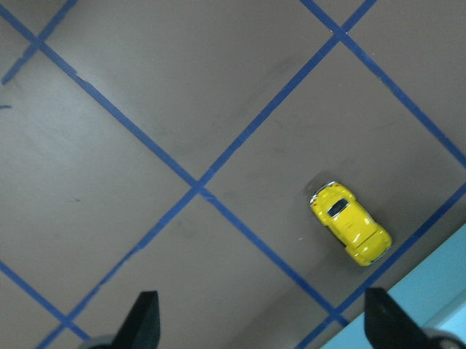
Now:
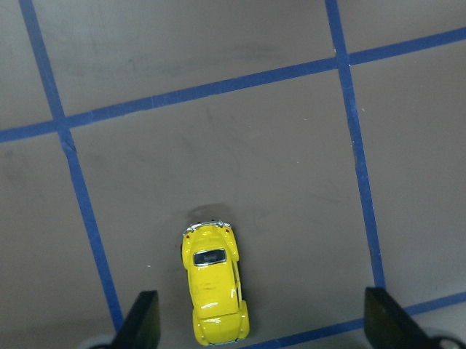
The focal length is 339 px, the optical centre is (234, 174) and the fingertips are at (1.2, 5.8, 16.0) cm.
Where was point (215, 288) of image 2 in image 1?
[354, 223]
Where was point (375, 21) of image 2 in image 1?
out of view
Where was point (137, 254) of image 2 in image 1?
[289, 236]
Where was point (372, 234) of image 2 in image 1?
[432, 128]
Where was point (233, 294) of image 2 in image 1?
[367, 221]
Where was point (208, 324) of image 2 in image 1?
[363, 248]
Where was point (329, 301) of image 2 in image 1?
[431, 188]
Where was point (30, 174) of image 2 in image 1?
[198, 227]
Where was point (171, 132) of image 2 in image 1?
[263, 149]
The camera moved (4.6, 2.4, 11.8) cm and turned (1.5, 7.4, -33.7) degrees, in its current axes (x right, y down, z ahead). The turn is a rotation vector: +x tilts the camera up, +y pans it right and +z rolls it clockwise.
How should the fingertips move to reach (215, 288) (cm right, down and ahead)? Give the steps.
Match in image 1: (354, 223)
Lens distortion: small
With the camera's turn undone = (354, 223) rotated by (-1.5, -7.4, 33.7) degrees = (262, 275)
Shift in x = 262 - 215 = 47 px
Pixels from centre = 262 - 234 = 28 px
Depth = (focal length × move right - pixels from centre × move ahead) / shift = (339 × 4.6 - 28 × 11.8) / 47 = (1559.4 - 330.4) / 47 = 1229 / 47 = 26.1 cm
Right of the camera = (x - centre x) × depth / focal length = (215 - 234) × 26.1 / 339 = -1.5 cm
Down from the camera = (y - centre y) × depth / focal length = (288 - 174) × 26.1 / 339 = 8.8 cm
Offset = (right, down, depth) - fingertips = (-1.5, 8.8, 26.1) - (1.2, 5.8, 16.0) = (-2.7, 3.0, 10.1) cm
Is that point where the fingertips would close? no
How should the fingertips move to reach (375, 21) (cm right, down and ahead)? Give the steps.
Match in image 1: out of view, so can't triangulate
Depth by eye ≈ 28.1 cm
Right of the camera = (x - centre x) × depth / focal length = (375 - 234) × 28.1 / 339 = 11.7 cm
Down from the camera = (y - centre y) × depth / focal length = (21 - 174) × 28.1 / 339 = -12.7 cm
Offset = (right, down, depth) - fingertips = (11.7, -12.7, 28.1) - (1.2, 5.8, 16.0) = (10.5, -18.5, 12.1) cm
Is that point where the fingertips would close? no
